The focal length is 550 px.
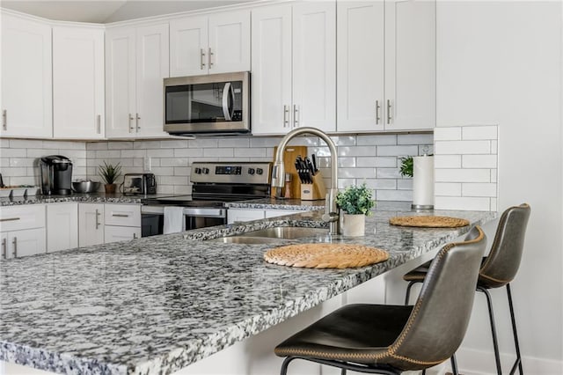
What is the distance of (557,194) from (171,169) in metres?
3.15

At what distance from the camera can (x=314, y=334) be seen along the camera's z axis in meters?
1.44

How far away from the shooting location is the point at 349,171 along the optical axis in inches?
165

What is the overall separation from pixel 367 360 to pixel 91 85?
13.7 ft

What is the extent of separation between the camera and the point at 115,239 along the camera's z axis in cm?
441

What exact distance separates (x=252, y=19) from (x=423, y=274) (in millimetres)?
2542

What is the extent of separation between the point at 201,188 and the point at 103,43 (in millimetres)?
1530

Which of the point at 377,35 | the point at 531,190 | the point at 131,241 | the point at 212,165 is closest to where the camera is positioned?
the point at 131,241

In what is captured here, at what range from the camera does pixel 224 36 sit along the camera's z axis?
4227mm

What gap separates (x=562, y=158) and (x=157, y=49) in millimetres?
3126

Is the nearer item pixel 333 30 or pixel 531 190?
pixel 531 190

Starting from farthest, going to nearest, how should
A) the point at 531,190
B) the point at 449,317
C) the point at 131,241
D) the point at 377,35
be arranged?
the point at 377,35 → the point at 531,190 → the point at 131,241 → the point at 449,317

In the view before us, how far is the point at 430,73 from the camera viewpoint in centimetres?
356

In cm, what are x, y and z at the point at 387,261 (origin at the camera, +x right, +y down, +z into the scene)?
(28, 19, 142)

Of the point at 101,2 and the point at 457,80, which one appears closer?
the point at 457,80

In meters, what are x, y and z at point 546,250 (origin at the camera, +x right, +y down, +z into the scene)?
(1.42, 0.34, 2.95)

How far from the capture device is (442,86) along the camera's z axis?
315cm

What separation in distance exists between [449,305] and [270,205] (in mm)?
2536

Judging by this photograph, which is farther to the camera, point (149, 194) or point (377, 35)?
point (149, 194)

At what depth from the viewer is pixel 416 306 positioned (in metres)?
1.16

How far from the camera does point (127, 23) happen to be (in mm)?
4629

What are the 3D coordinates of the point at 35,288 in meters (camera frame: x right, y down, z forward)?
(-0.49, 0.20, 1.09)

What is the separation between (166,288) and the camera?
107 centimetres
